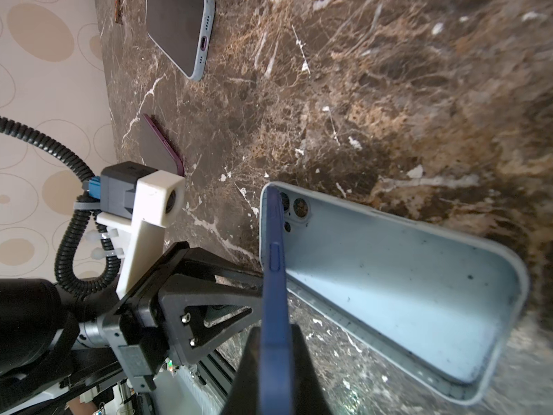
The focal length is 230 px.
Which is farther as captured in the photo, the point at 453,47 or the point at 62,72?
the point at 62,72

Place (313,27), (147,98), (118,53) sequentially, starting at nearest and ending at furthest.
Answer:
(313,27)
(147,98)
(118,53)

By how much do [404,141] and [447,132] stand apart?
0.058 feet

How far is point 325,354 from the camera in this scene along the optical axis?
174 millimetres

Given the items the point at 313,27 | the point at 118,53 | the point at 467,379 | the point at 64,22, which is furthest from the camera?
the point at 64,22

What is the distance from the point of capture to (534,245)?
8.8 centimetres

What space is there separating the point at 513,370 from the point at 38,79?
835 mm

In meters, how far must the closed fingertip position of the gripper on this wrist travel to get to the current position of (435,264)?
0.08

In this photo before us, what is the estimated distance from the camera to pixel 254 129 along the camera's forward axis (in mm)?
195

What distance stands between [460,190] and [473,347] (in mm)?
68

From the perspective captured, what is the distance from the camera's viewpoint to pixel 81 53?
22.31 inches

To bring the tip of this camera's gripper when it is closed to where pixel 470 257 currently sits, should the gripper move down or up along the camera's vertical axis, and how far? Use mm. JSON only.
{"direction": "up", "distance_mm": 29}

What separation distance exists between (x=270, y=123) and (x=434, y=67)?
0.11m

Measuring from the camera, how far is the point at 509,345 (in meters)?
0.10

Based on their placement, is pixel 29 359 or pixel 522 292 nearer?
pixel 522 292

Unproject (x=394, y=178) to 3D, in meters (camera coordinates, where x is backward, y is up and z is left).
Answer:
(-0.121, 0.014, -0.062)

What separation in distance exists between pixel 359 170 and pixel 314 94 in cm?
5.6

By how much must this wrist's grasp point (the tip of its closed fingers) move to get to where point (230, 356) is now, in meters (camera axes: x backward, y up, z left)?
(-0.193, -0.122, 0.056)

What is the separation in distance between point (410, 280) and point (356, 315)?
0.142 ft

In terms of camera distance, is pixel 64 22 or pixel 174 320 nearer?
pixel 174 320

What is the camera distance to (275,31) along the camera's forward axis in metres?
0.16

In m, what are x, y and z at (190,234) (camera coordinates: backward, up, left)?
(-0.319, -0.035, 0.117)

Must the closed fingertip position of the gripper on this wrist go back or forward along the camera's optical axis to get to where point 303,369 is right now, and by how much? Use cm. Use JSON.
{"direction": "back", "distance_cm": 2.5}

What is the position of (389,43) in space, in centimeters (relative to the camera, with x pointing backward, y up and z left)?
(-11.4, 7.6, -5.6)

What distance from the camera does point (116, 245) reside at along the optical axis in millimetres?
178

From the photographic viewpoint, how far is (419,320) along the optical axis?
0.396 ft

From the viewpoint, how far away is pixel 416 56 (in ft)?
0.35
